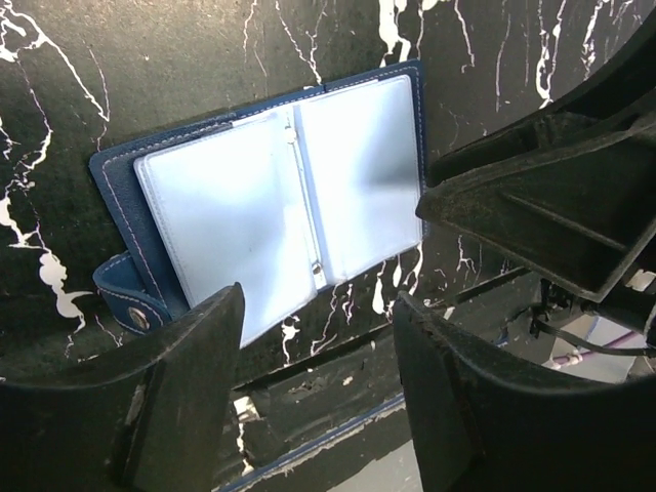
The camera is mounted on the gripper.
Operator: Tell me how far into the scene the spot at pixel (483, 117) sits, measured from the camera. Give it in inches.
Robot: 9.8 inches.
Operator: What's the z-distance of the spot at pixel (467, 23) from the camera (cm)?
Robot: 21.6 centimetres.
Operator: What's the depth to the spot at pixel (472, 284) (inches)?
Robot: 12.1 inches.
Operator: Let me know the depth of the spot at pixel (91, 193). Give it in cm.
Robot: 14.9 centimetres.
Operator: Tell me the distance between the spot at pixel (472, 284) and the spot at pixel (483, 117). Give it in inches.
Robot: 4.9 inches.
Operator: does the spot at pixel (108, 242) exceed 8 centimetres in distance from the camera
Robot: Yes.
